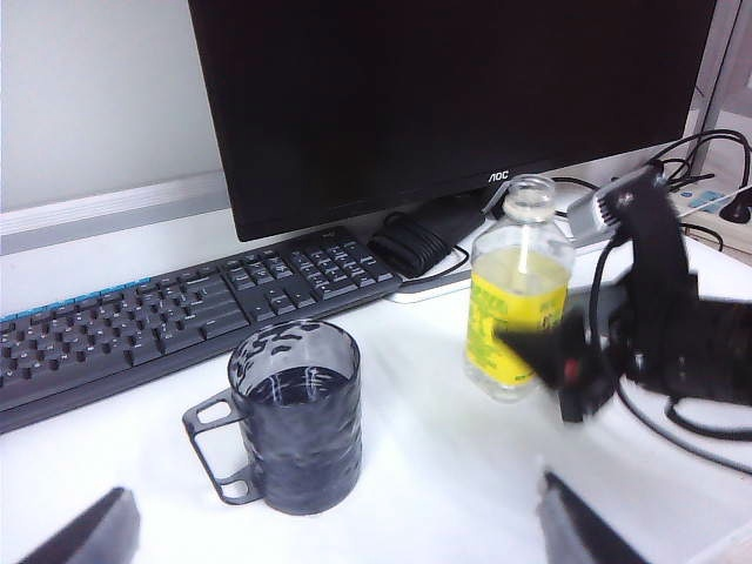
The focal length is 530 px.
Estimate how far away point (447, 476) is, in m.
0.358
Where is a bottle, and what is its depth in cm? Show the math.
Location: (523, 257)
Opposite edges: (472, 277), (564, 298)
Apparent size = sqrt((564 - 472)^2 + (298 - 277)^2) = 94 px
Physical size: about 6.4 cm
Distance from the camera = focal length * physical size / apparent size = 530 * 6.4 / 94 = 36.1 cm
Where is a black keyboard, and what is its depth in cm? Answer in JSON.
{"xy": [76, 351], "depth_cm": 43.4}
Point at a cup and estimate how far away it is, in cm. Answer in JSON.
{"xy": [294, 394], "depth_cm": 36.9}
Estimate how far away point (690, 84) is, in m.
0.608
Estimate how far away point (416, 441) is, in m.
0.383
